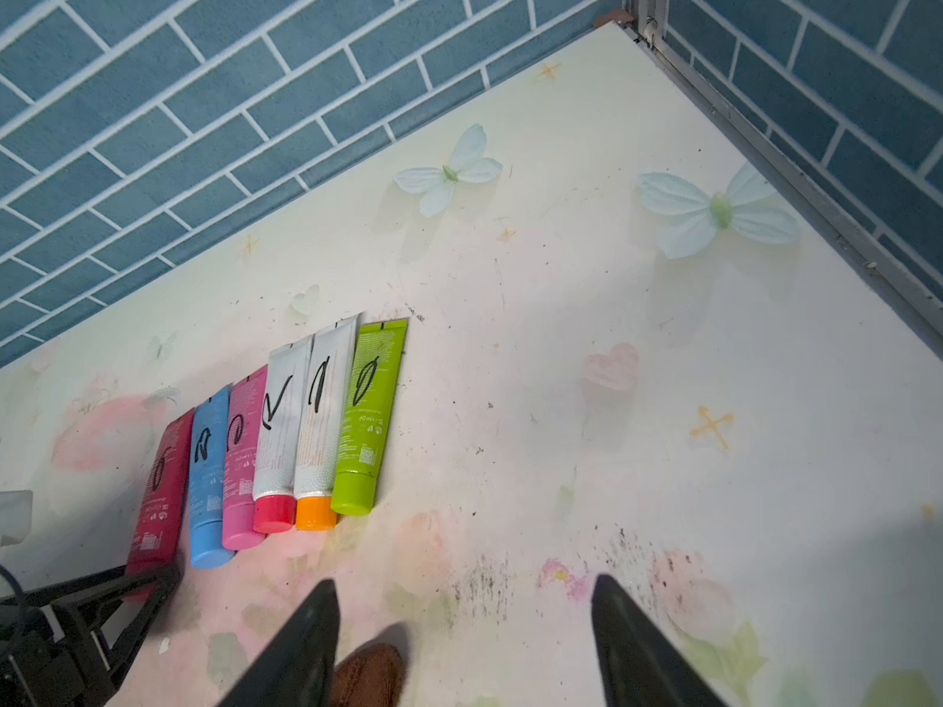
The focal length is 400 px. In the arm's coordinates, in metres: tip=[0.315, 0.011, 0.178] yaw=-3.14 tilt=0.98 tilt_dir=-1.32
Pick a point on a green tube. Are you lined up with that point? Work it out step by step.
Green tube: at (369, 416)
Where the gripper would land, going straight down: (552, 584)
Offset right in the picture: about -0.124 m
Offset up in the picture: about 0.105 m
Picture right, in the arm's axes = (cos(yaw), sin(yaw)) = (cos(-3.14), sin(-3.14)) = (-1.000, -0.002)
Picture up, in the arm's axes = (-sin(yaw), cos(yaw)) = (0.002, -1.000)
Move = offset right * picture right + offset up * picture up = -0.124 * (-1.000, -0.002) + 0.105 * (0.002, -1.000) = (0.124, -0.105) m
Target = tip + move = (0.315, 0.011) + (0.124, -0.105) = (0.439, -0.094) m
Length of the move = sqrt(0.124^2 + (-0.105)^2) = 0.162 m
Lined up (within 0.02 m)? 0.162 >= 0.02, so no
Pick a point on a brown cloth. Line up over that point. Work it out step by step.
Brown cloth: at (369, 671)
Where the gripper would land, going straight down: (552, 584)
Offset right in the picture: about -0.116 m
Offset up in the picture: about -0.047 m
Picture right, in the arm's axes = (cos(yaw), sin(yaw)) = (cos(-3.14), sin(-3.14)) = (-1.000, -0.002)
Picture up, in the arm's axes = (-sin(yaw), cos(yaw)) = (0.002, -1.000)
Move = offset right * picture right + offset up * picture up = -0.116 * (-1.000, -0.002) + (-0.047) * (0.002, -1.000) = (0.116, 0.047) m
Target = tip + move = (0.315, 0.011) + (0.116, 0.047) = (0.431, 0.058) m
Length of the move = sqrt(0.116^2 + 0.047^2) = 0.125 m
Already lined up (within 0.02 m)? 0.125 >= 0.02, so no
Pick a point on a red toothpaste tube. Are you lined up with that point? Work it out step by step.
Red toothpaste tube: at (168, 484)
Where the gripper would land, going straight down: (552, 584)
Offset right in the picture: about -0.324 m
Offset up in the picture: about 0.069 m
Picture right, in the arm's axes = (cos(yaw), sin(yaw)) = (cos(-3.14), sin(-3.14)) = (-1.000, -0.002)
Picture up, in the arm's axes = (-sin(yaw), cos(yaw)) = (0.002, -1.000)
Move = offset right * picture right + offset up * picture up = -0.324 * (-1.000, -0.002) + 0.069 * (0.002, -1.000) = (0.324, -0.068) m
Target = tip + move = (0.315, 0.011) + (0.324, -0.068) = (0.639, -0.057) m
Length of the move = sqrt(0.324^2 + (-0.068)^2) = 0.331 m
Lined up (within 0.02 m)? 0.331 >= 0.02, so no
